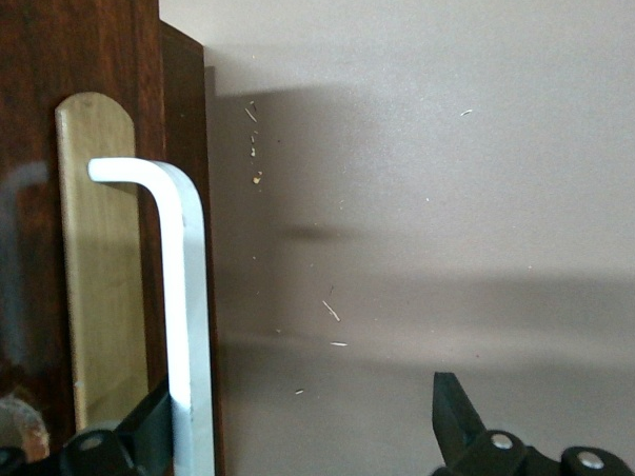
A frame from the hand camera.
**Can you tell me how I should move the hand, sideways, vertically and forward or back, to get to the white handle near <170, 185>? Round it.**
Left by 4 cm, up by 8 cm and back by 4 cm.

